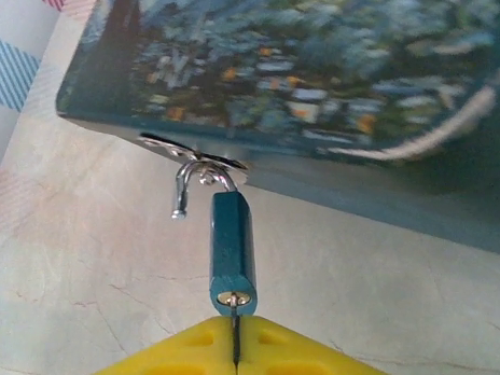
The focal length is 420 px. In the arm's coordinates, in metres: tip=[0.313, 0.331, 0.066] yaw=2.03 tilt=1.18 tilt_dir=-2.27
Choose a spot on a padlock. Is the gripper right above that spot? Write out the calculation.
Padlock: pixel (233, 249)
Going straight down, the gripper lands at: (360, 364)
Gap right in the image: about 0.003 m
Gap up in the image: about 0.020 m
Image right, in the arm's axes = (cos(yaw), sin(yaw)) = (cos(2.03), sin(2.03)) = (-0.443, 0.896)
Image up, in the arm's axes = (-sin(yaw), cos(yaw)) = (-0.896, -0.443)
Move = gap right * image right + gap up * image up = 0.003 * (-0.443, 0.896) + 0.020 * (-0.896, -0.443) = (-0.019, -0.006) m
Goal = tip + move = (0.313, 0.331) + (-0.019, -0.006) = (0.294, 0.325) m
Length of the move = sqrt((-0.019)^2 + (-0.006)^2) = 0.01992 m
Lined up (within 0.02 m)? 0.01992 < 0.02, so yes
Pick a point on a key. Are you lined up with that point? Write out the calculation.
Key: pixel (235, 325)
Going straight down, the gripper lands at: (360, 364)
Gap right in the image: about 0.007 m, ignoring height (the point only appears left of the landing spot because of the viewpoint)
Gap up in the image: about 0.001 m
Image right, in the arm's axes = (cos(yaw), sin(yaw)) = (cos(2.03), sin(2.03)) = (-0.443, 0.896)
Image up, in the arm's axes = (-sin(yaw), cos(yaw)) = (-0.896, -0.443)
Move = gap right * image right + gap up * image up = 0.007 * (-0.443, 0.896) + 0.001 * (-0.896, -0.443) = (-0.004, 0.006) m
Goal = tip + move = (0.313, 0.331) + (-0.004, 0.006) = (0.309, 0.337) m
Length of the move = sqrt((-0.004)^2 + 0.006^2) = 0.007 m
Lined up (within 0.02 m)? 0.007 < 0.02, so yes
